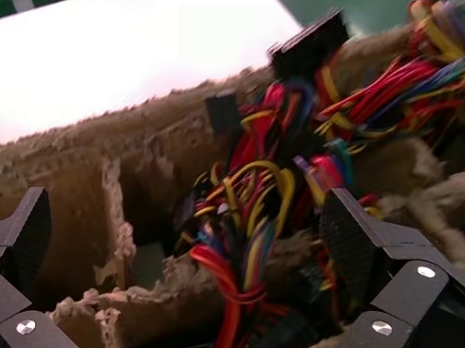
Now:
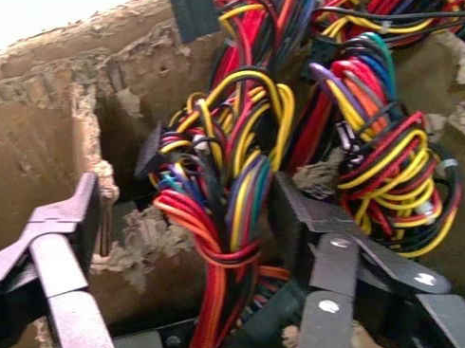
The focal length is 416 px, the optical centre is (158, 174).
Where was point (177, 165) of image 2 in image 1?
[207, 226]
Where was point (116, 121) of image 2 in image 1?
[153, 181]
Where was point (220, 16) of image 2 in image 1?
[241, 120]
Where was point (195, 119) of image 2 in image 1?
[220, 191]
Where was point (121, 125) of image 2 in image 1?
[157, 184]
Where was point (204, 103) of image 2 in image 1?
[228, 181]
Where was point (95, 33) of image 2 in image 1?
[144, 118]
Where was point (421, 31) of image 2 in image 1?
[389, 133]
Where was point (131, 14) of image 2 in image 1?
[172, 106]
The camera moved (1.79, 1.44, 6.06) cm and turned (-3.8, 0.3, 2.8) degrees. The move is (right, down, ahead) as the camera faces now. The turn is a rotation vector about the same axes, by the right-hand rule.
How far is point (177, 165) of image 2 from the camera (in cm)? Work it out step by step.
Match in image 1: (207, 226)
Lens distortion: small
Without the rotation = (207, 226) rotated by (3.8, -0.3, -2.8) degrees = (206, 196)
Disparity in y = 196 − 165 = 31 px
Pixels from centre = 196 − 174 = 22 px
Depth = (focal length × move down − pixels from centre × move ahead) / disparity = (416 × 1.44 − 22 × 6.06) / 31 = (599.04 − 133.32) / 31 = 465.72 / 31 = 15.0 cm
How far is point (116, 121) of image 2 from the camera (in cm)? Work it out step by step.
Match in image 1: (153, 181)
Lens distortion: small
Without the rotation = (153, 181) rotated by (3.8, -0.3, -2.8) degrees = (150, 154)
Disparity in x = 150 − 116 = 34 px
Pixels from centre = 150 − 158 = -8 px
Depth = (focal length × move right − pixels from centre × move ahead) / disparity = (416 × 1.79 − (-8) × 6.06) / 34 = (744.64 − (-48.48)) / 34 = 793.12 / 34 = 23.3 cm
